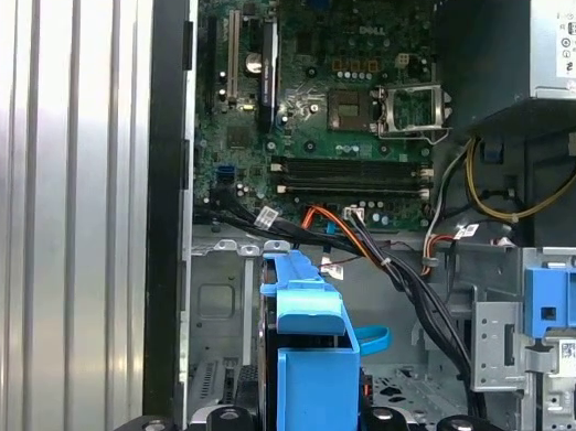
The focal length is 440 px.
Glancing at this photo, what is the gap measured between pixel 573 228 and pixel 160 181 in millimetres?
349

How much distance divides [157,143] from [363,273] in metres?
0.270

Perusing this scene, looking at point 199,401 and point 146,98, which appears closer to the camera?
point 199,401

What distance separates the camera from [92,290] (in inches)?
16.78

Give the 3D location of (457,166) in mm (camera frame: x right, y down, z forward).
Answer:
(170, -49, 446)

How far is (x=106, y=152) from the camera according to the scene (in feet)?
1.419

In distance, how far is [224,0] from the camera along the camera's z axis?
431mm

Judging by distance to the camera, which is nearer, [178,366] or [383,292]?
[178,366]

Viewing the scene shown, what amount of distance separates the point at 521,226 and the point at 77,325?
45.8cm

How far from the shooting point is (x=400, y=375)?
44.3 centimetres

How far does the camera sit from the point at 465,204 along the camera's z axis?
1.512ft

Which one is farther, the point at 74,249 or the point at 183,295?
the point at 74,249

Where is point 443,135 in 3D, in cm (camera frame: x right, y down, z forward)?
(14.9, -7.8, 42.8)

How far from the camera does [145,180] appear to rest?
0.436 metres

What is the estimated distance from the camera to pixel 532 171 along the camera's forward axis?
46.3cm

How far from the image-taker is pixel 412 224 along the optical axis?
0.448m

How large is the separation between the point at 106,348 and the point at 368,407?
38.0 centimetres
